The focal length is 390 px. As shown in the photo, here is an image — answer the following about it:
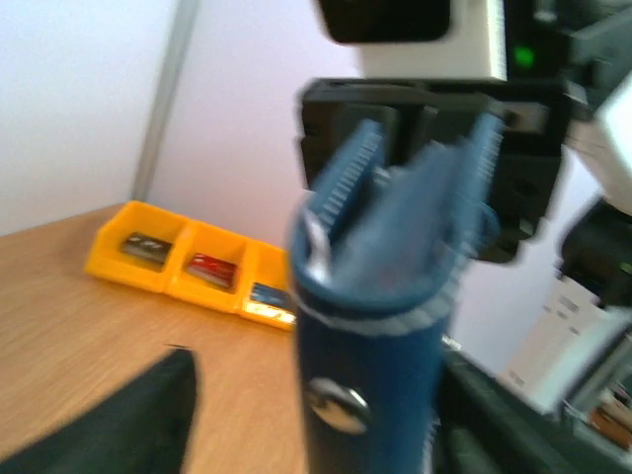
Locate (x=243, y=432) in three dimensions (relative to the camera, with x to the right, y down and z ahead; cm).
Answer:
(-8.7, 24.7, 47.9)

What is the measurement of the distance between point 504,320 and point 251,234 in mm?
549

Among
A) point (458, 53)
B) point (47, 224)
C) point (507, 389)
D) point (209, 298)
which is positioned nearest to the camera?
point (507, 389)

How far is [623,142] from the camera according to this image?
254 millimetres

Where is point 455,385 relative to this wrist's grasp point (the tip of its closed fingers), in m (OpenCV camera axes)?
(0.029, -0.003, -0.016)

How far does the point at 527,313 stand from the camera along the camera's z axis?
0.748 m

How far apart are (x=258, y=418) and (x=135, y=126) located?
24.16 inches

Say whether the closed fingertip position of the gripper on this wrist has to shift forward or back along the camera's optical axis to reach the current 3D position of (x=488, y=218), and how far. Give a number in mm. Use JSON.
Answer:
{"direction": "forward", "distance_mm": 55}

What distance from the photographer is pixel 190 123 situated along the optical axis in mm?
815

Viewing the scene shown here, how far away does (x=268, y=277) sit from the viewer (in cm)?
80.1

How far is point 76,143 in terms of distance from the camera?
0.668 m

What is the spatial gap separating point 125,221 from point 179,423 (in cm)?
68.3

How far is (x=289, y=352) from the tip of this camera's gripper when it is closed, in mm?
575

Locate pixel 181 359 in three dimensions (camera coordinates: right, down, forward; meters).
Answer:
(-0.030, 0.029, 0.087)

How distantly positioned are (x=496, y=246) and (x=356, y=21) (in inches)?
3.96

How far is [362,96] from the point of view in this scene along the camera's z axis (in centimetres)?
14.3

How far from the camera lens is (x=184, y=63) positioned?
2.562 ft

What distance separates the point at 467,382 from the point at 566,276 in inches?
15.48

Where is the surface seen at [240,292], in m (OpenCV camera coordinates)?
(-0.120, 0.097, 0.643)

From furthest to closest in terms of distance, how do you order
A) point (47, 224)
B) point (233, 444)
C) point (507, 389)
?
point (47, 224) → point (233, 444) → point (507, 389)

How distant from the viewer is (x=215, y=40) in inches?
29.63

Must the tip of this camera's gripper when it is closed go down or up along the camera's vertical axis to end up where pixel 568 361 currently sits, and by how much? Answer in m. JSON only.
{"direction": "down", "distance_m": 0.097}

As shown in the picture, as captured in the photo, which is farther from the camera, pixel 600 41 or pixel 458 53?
pixel 600 41

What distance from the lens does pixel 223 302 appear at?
0.636 metres

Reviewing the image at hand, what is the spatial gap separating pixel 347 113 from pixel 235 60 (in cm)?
70.5

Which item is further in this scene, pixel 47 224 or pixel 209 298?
pixel 47 224

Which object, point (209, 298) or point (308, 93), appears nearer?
point (308, 93)
